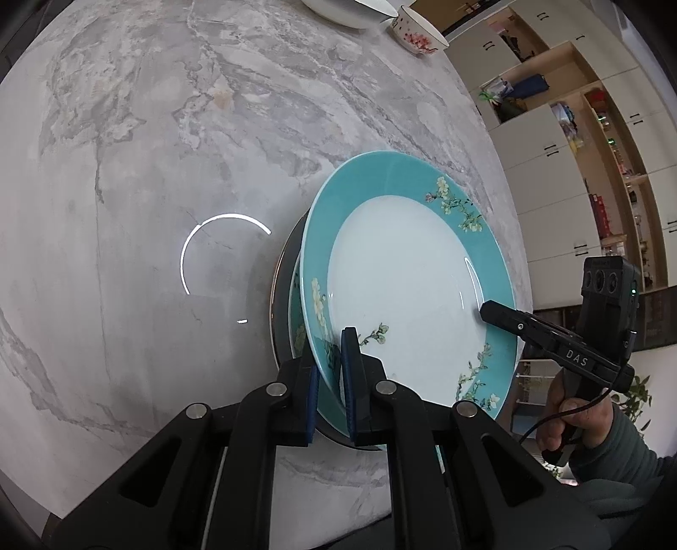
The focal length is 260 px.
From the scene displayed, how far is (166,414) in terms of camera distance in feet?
0.346

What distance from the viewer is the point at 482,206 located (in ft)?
1.037

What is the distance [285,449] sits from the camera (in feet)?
0.440

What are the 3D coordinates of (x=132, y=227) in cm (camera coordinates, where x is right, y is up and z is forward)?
(-11.0, 2.5, 11.3)

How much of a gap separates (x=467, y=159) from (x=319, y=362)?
367 mm

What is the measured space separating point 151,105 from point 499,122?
279.7 centimetres

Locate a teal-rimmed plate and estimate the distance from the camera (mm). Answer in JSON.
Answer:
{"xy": [402, 275], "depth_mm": 166}

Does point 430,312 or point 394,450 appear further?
point 430,312

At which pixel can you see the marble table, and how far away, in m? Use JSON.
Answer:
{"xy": [169, 127], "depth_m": 0.130}

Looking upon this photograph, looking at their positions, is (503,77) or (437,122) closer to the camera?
(437,122)

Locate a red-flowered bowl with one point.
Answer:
(418, 34)

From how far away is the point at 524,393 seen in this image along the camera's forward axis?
71.75 inches

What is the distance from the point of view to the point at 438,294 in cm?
18.0

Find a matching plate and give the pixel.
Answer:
(295, 306)

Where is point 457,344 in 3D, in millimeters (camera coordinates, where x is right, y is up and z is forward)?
(97, -56, 179)

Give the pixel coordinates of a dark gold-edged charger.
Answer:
(281,270)

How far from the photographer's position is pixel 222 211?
14.2cm

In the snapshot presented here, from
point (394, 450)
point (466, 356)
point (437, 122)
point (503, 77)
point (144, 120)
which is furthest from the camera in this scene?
point (503, 77)

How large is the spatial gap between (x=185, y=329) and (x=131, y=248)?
0.176ft

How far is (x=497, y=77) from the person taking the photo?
1669mm

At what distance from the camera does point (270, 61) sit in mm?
177

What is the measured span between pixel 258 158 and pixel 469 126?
40.5 cm
